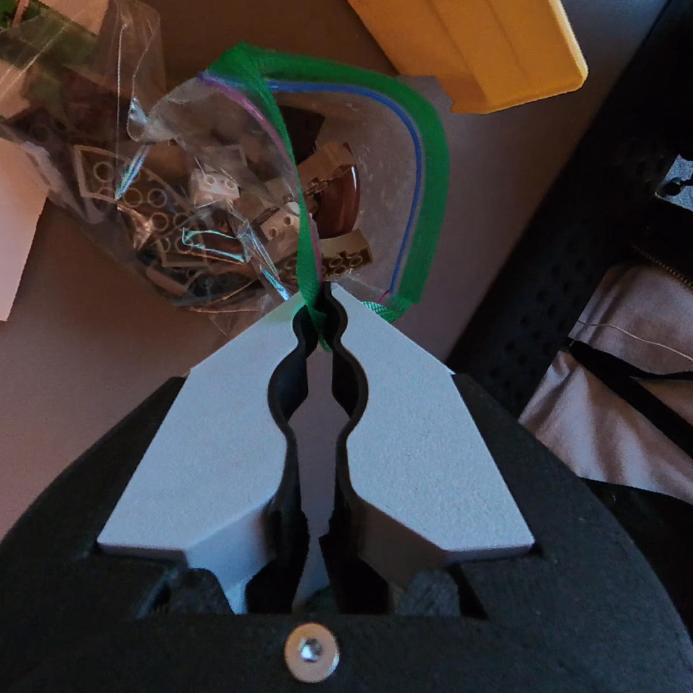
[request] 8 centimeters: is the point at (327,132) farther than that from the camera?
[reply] yes
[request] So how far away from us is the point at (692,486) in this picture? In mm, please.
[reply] 304 millimeters
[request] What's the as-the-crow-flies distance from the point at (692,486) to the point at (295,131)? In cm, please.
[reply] 32 centimeters
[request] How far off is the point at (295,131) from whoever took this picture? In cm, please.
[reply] 18 centimeters
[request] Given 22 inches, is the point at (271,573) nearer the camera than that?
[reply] yes
